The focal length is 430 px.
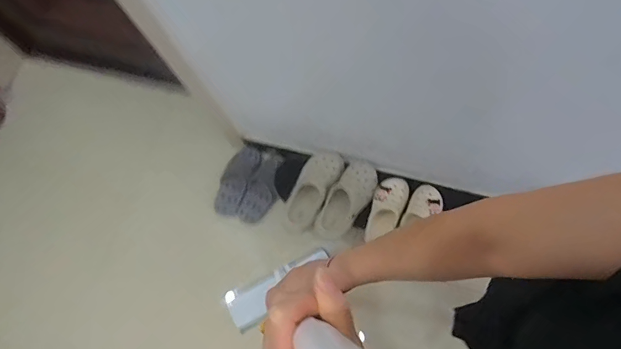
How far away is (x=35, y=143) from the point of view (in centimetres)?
165.0

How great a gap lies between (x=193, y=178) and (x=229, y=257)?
314 mm

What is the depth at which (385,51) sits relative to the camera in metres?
0.715

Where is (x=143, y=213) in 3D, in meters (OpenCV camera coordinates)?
(-0.597, 0.147, 1.597)

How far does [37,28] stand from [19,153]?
44.5cm

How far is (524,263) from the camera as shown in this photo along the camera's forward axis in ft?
1.096

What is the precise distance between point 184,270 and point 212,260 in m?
0.110

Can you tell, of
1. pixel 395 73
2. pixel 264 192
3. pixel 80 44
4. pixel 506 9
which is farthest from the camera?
pixel 80 44

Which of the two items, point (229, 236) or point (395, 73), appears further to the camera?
point (229, 236)

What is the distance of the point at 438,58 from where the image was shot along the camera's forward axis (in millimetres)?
649

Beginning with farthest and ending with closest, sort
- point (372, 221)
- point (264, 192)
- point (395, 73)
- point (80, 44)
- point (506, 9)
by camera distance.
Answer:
point (80, 44) → point (264, 192) → point (372, 221) → point (395, 73) → point (506, 9)

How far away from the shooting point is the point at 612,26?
39.7cm

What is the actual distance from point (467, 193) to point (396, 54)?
72.3cm

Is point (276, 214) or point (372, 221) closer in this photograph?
point (372, 221)

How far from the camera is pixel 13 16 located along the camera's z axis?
5.004ft

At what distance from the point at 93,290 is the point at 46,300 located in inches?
5.98

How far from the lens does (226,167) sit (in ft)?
4.924

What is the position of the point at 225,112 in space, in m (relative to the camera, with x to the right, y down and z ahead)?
(-0.236, -0.172, 1.249)

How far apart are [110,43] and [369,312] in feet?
4.127

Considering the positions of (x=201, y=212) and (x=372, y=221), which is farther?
(x=201, y=212)

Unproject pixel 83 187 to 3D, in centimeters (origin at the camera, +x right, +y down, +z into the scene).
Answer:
(-82.8, 5.2, 165.5)

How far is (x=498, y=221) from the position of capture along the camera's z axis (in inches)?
13.25

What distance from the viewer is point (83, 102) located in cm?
167.0
